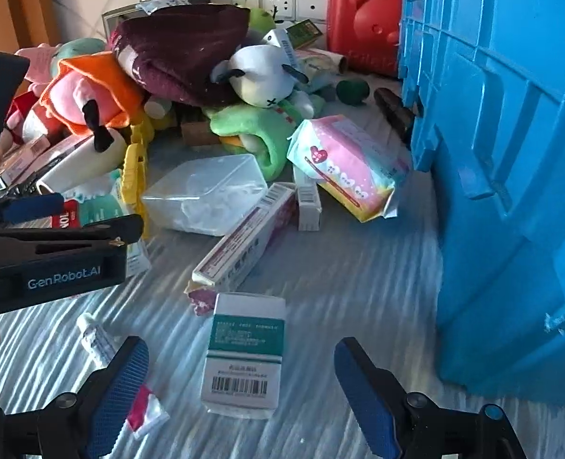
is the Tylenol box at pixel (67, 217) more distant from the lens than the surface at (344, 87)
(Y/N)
N
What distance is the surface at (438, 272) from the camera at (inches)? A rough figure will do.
8
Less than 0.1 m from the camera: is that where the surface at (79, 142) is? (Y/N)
N
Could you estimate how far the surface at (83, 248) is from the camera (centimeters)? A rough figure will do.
10
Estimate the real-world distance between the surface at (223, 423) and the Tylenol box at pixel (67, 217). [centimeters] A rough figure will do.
18
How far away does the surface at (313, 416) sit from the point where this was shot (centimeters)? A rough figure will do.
13
